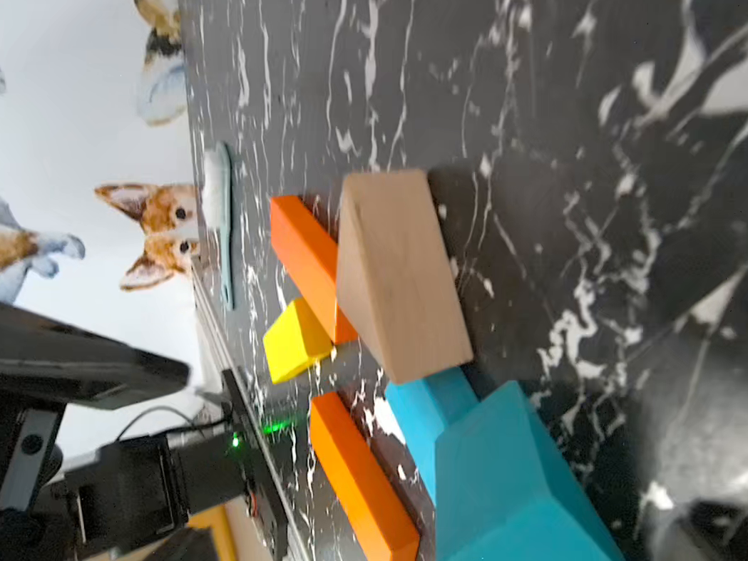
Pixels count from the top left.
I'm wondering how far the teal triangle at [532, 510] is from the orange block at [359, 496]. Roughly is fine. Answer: Approximately 133 mm.
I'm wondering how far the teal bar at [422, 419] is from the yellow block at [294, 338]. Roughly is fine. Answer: Approximately 128 mm.
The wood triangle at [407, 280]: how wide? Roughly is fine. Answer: Approximately 35 mm.
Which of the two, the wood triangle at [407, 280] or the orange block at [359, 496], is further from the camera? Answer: The orange block.
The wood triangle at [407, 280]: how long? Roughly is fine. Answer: Approximately 57 mm.
